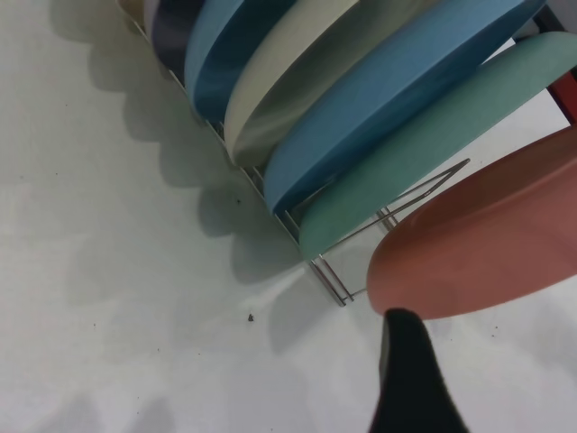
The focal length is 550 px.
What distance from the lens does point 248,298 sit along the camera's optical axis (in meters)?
0.356

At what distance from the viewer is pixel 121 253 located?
12.70 inches

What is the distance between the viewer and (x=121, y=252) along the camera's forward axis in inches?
12.72

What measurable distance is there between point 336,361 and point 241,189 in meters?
0.134

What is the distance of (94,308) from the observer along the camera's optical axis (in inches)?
12.03

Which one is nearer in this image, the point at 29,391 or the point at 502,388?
the point at 29,391

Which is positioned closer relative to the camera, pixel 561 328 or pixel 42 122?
pixel 42 122

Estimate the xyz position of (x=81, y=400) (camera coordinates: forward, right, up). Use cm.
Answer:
(28.8, -11.0, -9.2)

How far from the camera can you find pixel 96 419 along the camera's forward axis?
289 mm

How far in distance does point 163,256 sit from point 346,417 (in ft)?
0.523

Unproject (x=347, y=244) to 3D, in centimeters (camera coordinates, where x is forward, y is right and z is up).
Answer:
(41.4, 4.0, -1.7)

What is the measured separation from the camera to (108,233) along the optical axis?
0.323m

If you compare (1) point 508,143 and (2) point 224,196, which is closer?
(2) point 224,196

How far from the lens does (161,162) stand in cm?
35.4

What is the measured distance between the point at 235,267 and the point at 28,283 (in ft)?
0.396

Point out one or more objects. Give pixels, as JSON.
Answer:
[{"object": "pink plate", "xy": [478, 243]}]

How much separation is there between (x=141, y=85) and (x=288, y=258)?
0.495 ft

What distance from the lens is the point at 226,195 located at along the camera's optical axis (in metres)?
0.372
